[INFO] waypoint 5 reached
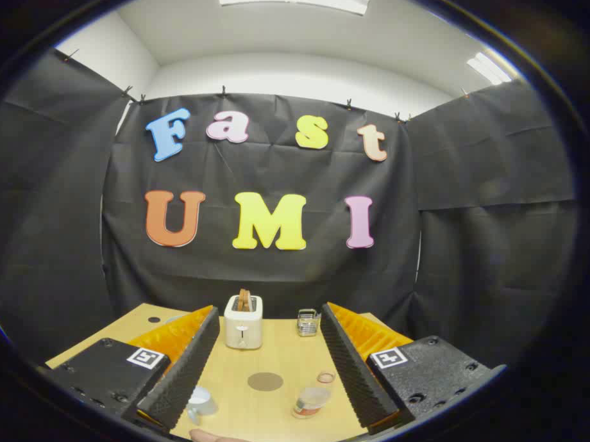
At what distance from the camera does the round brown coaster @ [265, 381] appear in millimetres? 415
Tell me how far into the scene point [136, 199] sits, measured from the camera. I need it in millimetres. 861
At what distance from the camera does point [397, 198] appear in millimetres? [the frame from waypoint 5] 1113
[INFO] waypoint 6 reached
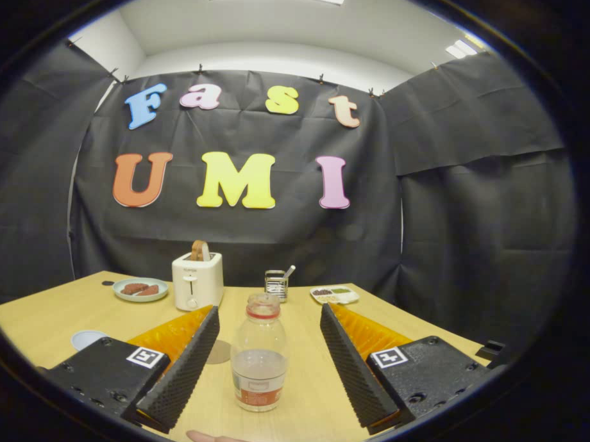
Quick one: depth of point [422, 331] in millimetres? 382
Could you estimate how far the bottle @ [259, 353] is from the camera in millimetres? 162
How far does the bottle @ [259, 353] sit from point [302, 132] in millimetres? 1084
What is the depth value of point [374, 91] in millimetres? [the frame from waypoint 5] 1179
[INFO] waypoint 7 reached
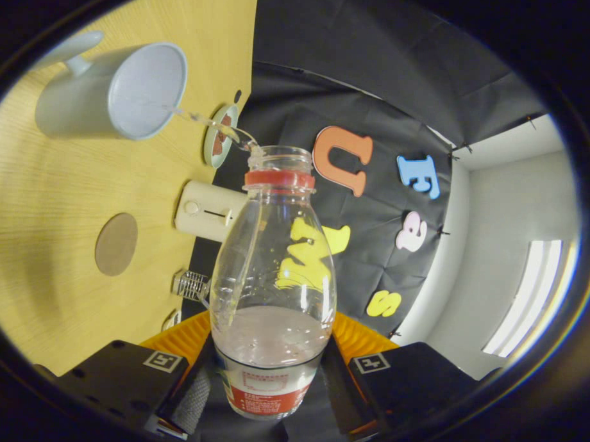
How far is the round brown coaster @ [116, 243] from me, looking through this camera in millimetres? 212
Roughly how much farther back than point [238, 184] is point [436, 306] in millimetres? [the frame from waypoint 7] 525
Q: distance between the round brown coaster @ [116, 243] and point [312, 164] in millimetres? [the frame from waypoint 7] 779
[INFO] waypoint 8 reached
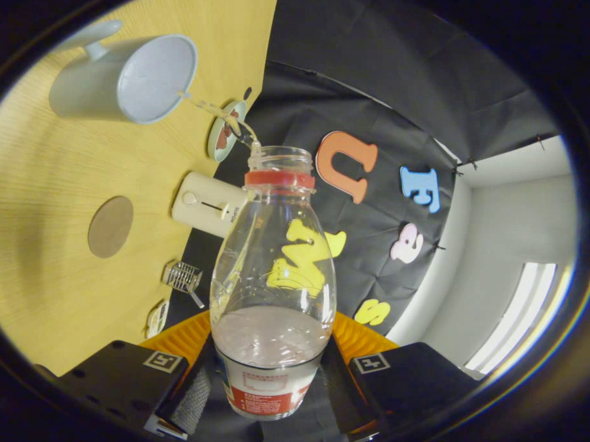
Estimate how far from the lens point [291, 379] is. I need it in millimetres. 72
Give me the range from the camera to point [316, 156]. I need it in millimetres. 844
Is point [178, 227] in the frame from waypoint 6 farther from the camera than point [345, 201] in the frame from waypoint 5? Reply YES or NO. NO
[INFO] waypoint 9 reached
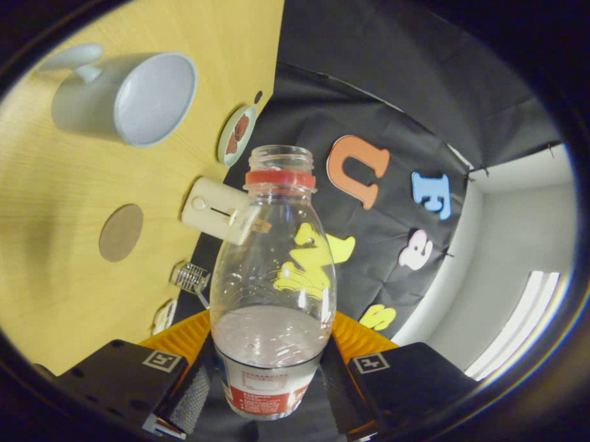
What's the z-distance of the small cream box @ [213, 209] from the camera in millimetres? 433
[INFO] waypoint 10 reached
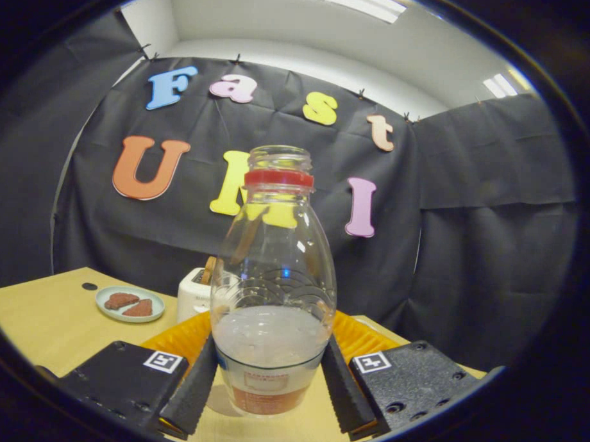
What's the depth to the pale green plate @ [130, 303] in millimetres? 385
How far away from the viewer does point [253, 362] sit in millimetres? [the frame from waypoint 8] 70
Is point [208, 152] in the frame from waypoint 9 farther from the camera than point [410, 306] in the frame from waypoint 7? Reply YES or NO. NO
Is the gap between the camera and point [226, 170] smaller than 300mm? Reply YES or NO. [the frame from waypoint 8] NO
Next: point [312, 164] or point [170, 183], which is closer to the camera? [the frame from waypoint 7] point [170, 183]
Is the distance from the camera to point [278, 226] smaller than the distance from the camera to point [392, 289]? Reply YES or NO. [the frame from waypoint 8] YES
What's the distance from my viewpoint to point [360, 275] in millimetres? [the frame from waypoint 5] 1032
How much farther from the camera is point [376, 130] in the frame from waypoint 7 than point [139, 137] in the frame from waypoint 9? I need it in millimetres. 826
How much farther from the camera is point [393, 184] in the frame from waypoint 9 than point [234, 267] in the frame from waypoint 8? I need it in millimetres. 870
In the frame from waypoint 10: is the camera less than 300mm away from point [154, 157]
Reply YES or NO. NO
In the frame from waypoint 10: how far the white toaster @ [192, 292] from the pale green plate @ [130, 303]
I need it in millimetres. 255
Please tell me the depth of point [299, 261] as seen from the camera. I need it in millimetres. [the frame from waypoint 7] 83
